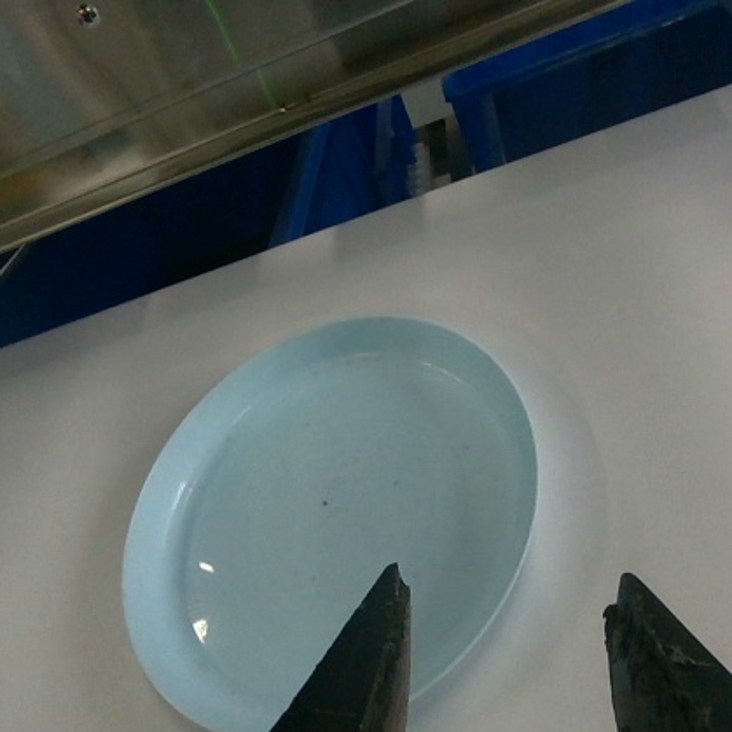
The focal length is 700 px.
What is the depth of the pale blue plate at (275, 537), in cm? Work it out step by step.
True size ≈ 18.1 cm
Edge pixels: (122, 582), (534, 461)
Size in pixels = √((534 - 122)² + (582 - 461)²) = 429 px
Depth = focal length · true size / size in pixels = 700 · 18.1 / 429 = 29.5 cm
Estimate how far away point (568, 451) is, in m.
0.279
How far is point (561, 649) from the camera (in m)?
0.239
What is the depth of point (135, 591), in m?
0.293
